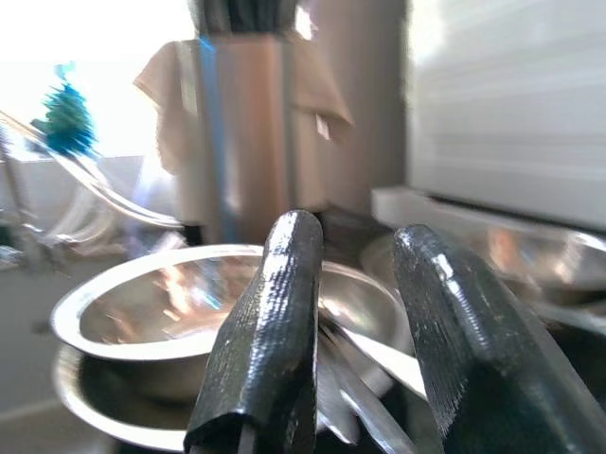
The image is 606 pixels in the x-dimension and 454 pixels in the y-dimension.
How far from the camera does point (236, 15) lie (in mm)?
395

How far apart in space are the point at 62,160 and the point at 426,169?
47.6cm

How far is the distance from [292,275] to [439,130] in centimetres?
50.0

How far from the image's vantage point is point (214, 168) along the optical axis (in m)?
0.406

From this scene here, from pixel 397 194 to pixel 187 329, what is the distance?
17.49 inches

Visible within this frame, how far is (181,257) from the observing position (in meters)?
0.270

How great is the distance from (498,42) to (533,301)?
32.2cm

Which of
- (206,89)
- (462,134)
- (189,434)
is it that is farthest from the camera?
(462,134)

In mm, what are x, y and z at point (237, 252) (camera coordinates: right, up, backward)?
(-49, -22, -279)

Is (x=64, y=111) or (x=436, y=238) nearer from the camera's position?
(x=436, y=238)

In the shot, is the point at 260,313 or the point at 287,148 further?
the point at 287,148

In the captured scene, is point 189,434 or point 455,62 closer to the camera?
point 189,434

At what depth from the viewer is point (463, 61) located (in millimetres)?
465

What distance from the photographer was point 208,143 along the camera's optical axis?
40.4 cm

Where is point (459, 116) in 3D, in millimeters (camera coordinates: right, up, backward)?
(198, 135, -484)

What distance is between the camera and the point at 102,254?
1.594 ft

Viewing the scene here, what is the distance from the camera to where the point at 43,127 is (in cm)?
41.2

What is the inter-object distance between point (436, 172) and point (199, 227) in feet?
1.077

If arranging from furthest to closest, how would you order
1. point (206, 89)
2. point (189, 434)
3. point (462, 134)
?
point (462, 134)
point (206, 89)
point (189, 434)

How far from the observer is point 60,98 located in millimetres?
411

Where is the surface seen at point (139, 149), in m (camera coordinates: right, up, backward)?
(-0.241, 0.107, -0.556)

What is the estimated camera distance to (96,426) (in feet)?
0.480

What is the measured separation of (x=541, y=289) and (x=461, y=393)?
220mm
